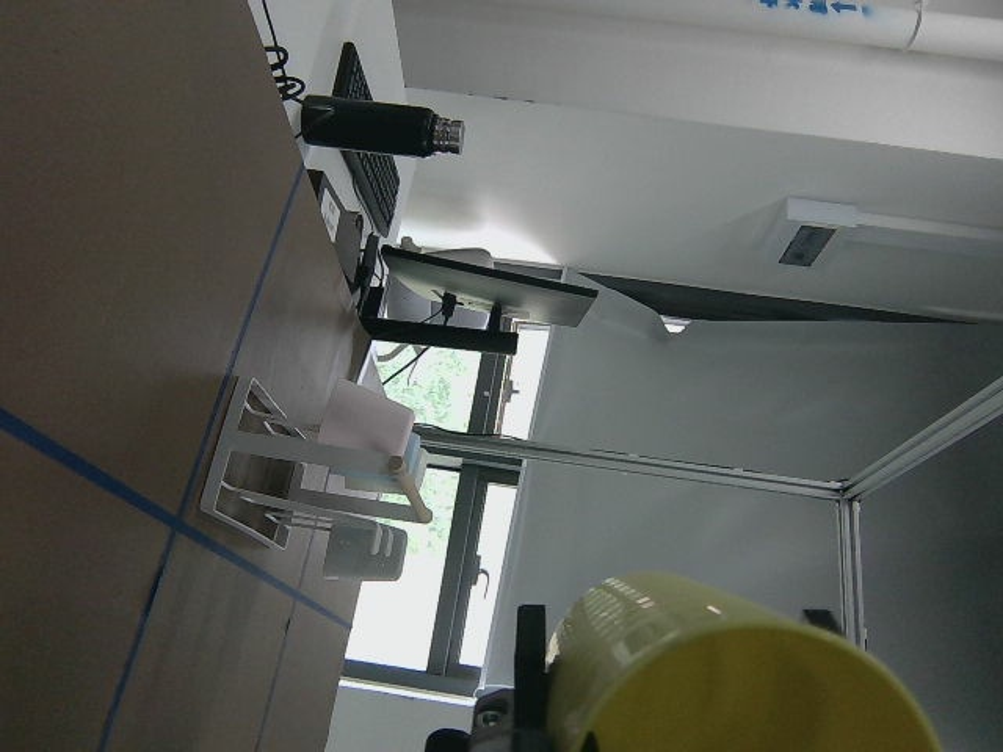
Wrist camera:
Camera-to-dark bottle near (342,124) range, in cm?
102.4
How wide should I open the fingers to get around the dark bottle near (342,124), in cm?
6.8
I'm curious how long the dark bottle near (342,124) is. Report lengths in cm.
22.8
